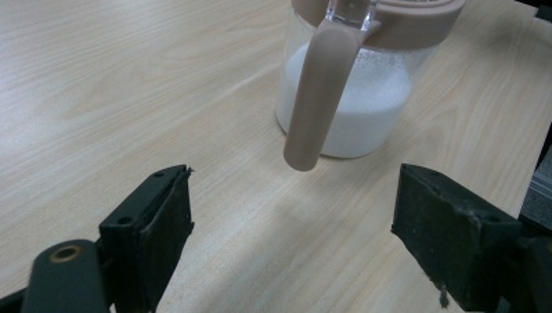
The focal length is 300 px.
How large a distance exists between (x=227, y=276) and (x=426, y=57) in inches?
5.47

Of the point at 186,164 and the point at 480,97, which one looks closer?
the point at 186,164

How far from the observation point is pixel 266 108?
213mm

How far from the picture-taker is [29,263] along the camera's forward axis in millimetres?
127

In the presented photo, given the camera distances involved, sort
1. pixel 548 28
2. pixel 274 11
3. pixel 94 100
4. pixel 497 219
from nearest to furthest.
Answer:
pixel 497 219, pixel 94 100, pixel 274 11, pixel 548 28

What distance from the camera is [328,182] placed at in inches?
6.95

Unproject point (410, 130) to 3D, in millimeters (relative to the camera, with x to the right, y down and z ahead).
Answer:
(95, -18, 215)

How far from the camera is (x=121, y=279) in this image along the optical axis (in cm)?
6.6

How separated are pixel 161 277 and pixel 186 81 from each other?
0.174 metres

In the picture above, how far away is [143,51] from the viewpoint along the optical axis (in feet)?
0.788

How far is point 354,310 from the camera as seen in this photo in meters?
0.131

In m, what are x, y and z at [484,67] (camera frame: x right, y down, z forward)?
(0.199, -0.085, 0.289)

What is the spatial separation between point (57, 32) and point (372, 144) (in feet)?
0.866

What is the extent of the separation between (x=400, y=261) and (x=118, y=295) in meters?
0.130

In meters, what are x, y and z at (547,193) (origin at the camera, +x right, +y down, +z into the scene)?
(0.931, 0.127, 1.042)

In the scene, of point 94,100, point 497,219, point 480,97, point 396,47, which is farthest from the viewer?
point 480,97

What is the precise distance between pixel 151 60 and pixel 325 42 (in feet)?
0.572

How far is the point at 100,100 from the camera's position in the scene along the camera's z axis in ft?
0.647

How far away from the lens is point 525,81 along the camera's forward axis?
280 millimetres

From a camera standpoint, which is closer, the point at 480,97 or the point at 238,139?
the point at 238,139

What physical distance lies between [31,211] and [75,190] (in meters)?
0.020

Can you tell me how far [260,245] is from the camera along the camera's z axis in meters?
0.146

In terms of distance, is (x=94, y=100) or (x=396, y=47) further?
(x=94, y=100)
